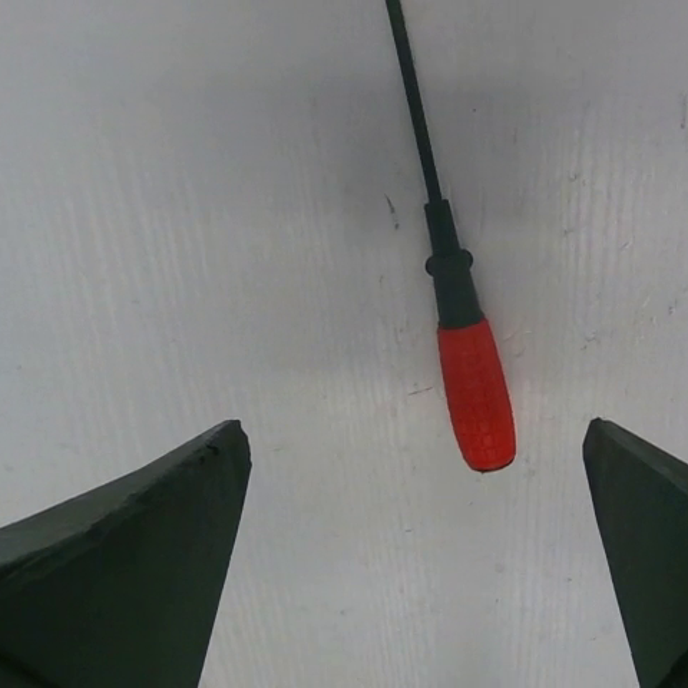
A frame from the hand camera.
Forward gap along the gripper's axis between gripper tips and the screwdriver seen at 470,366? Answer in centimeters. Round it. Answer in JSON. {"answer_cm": 5}
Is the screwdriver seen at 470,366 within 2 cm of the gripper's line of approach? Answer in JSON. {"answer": false}
